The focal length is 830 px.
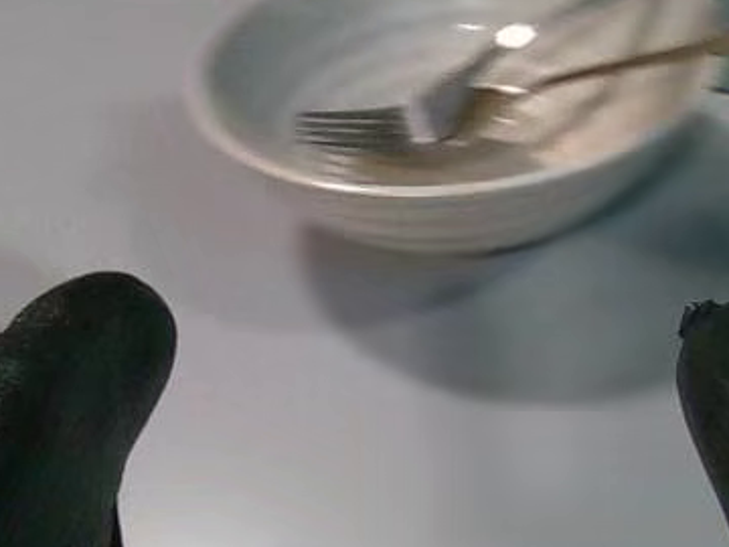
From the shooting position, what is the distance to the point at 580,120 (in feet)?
0.903

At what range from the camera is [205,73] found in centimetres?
27.1

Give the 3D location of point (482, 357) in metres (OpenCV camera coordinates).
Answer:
(0.035, 0.025, 0.244)

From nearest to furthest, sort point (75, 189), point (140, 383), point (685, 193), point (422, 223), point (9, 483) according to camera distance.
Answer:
point (9, 483) → point (140, 383) → point (422, 223) → point (685, 193) → point (75, 189)

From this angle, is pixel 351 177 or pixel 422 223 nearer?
pixel 422 223

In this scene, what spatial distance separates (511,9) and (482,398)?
147mm

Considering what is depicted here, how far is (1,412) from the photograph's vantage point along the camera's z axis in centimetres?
6.8

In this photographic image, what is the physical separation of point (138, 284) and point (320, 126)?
0.209 m

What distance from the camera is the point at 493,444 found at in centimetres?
22.2

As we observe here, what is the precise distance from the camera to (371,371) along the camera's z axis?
247mm

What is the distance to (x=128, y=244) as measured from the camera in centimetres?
31.1

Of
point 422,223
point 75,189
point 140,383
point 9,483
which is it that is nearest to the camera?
point 9,483

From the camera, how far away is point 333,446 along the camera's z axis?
231 mm

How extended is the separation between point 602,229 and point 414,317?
0.229 ft

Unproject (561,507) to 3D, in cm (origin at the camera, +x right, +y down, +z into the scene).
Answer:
(4.9, 5.8, 20.5)

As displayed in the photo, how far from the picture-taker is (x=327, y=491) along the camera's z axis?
0.221 metres

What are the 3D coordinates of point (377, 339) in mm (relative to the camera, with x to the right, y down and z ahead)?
(4, 20, 256)

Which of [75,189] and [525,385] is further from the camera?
[75,189]

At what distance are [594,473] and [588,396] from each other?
2.4 centimetres

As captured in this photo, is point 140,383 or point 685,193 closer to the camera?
point 140,383

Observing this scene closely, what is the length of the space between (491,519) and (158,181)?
0.200 m

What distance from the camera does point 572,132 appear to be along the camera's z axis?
27.7 cm

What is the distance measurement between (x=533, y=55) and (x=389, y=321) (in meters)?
0.109
